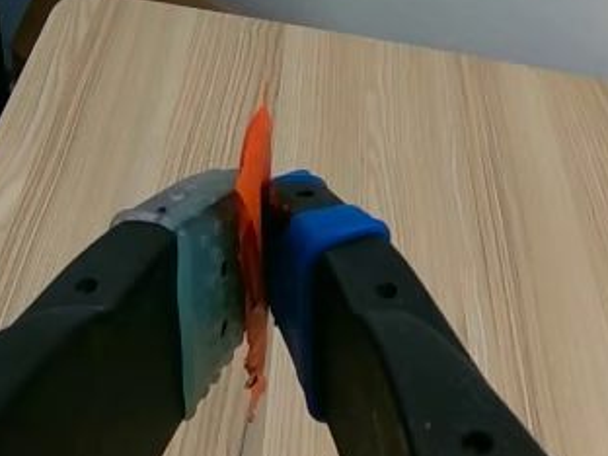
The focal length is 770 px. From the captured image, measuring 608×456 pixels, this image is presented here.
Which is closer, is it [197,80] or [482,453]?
[482,453]

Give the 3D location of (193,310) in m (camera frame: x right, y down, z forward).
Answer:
(-0.015, 0.011, 0.108)

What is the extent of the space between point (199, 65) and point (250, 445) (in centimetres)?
33.9

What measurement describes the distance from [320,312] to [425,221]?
1.559 feet

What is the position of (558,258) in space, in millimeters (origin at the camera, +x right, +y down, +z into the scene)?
(191, 22, 567)

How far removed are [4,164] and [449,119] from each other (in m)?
0.356

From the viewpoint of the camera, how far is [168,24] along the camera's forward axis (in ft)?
2.204

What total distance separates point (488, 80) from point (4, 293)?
0.455 meters

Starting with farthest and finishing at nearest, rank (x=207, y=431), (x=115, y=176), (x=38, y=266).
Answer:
(x=115, y=176) > (x=38, y=266) > (x=207, y=431)

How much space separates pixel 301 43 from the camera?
688mm

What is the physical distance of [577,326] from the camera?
0.528 m

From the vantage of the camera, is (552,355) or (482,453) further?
(552,355)

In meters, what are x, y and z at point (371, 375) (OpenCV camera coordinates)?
(0.007, 0.015, 0.080)

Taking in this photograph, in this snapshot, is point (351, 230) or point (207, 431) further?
point (207, 431)

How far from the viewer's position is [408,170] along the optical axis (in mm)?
603

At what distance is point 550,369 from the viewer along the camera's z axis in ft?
1.643

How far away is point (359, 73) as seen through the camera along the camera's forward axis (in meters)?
0.673

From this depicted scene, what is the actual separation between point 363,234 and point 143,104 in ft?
1.715

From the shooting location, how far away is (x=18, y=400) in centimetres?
7.0

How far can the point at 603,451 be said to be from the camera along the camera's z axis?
46.8 centimetres

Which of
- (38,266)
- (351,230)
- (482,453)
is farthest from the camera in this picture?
(38,266)

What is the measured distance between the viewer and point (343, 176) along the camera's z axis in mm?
586

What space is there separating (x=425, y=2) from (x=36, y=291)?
0.556m
